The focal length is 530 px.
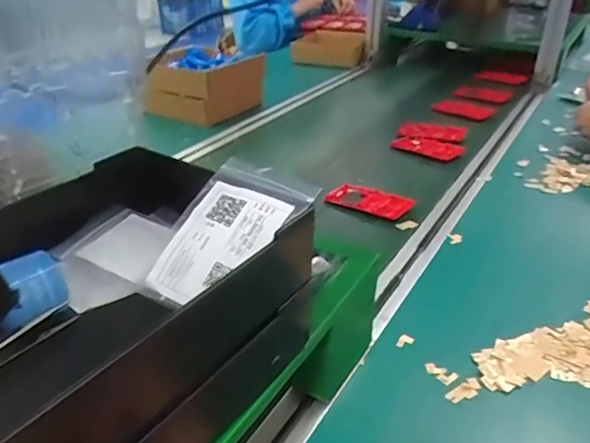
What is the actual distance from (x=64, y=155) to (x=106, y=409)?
6.64 inches

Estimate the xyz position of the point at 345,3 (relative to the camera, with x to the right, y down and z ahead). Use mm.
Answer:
(194, -829, 1997)

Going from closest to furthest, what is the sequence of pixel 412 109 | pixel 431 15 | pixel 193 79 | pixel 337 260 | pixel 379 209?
pixel 337 260
pixel 379 209
pixel 193 79
pixel 412 109
pixel 431 15

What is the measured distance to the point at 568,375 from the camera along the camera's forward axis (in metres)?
0.481

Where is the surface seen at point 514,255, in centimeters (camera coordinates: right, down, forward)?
(34.8, 5.4, 83.3)

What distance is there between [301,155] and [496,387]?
99.5cm

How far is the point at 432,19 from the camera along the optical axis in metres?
1.484

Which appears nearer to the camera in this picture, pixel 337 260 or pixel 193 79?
pixel 337 260

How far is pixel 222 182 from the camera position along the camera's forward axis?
337 millimetres

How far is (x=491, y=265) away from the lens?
0.849 metres

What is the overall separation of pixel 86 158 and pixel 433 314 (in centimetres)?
69.8

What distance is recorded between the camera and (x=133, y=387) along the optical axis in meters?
0.345

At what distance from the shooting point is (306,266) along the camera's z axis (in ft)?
1.070

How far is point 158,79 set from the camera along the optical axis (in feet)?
3.281

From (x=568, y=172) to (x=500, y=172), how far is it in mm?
105

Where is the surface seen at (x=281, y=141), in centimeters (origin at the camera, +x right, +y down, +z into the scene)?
(-3.5, -21.0, 137.7)

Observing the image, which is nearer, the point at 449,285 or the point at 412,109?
the point at 449,285

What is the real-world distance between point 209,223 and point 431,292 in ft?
2.150

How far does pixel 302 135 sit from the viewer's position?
1352 millimetres

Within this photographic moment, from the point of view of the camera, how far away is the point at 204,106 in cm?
102.1

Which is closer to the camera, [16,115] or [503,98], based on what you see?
[16,115]

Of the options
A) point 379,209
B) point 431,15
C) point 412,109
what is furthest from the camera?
point 431,15

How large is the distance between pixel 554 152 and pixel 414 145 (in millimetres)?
239
